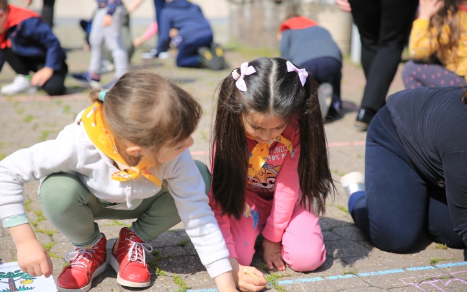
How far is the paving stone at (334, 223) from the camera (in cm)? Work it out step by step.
Edges: (319, 224), (352, 222)
Actual size across the line of sight: about 18.5 cm
Size in the image = sqrt((352 - 319)^2 + (224 - 222)^2) = 33 px
Focal length: about 480 px
Depth = focal length * actual size / size in the image = 480 * 18.5 / 33 = 269.1 cm
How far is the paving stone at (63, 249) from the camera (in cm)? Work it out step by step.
Edges: (49, 253), (74, 246)
Actual size across the line of sight: about 12.6 cm
Size in the image = sqrt((74 - 49)^2 + (253 - 246)^2) = 26 px
Depth = focal length * actual size / size in the image = 480 * 12.6 / 26 = 232.6 cm
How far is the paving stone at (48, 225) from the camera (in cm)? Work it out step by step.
Edges: (37, 226), (55, 228)
Actual size across the line of sight: about 9.6 cm
Size in the image = sqrt((55 - 37)^2 + (228 - 226)^2) = 18 px
Depth = focal length * actual size / size in the image = 480 * 9.6 / 18 = 256.0 cm
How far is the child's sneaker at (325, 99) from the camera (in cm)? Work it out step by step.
Edges: (324, 82), (324, 120)
Actual size across the line of sight: about 36.6 cm
Size in the image = 120 - 82 = 38 px
Depth = focal length * actual size / size in the image = 480 * 36.6 / 38 = 462.3 cm
